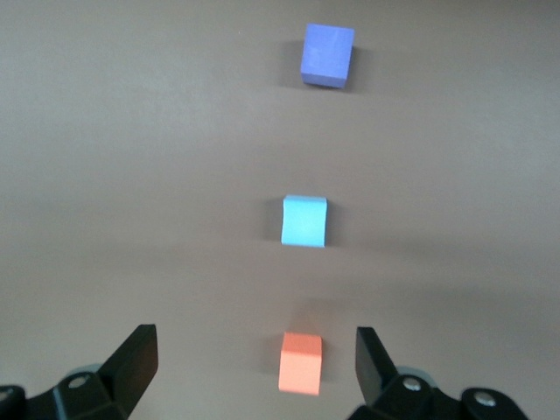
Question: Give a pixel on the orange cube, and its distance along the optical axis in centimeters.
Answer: 301,363, 50cm

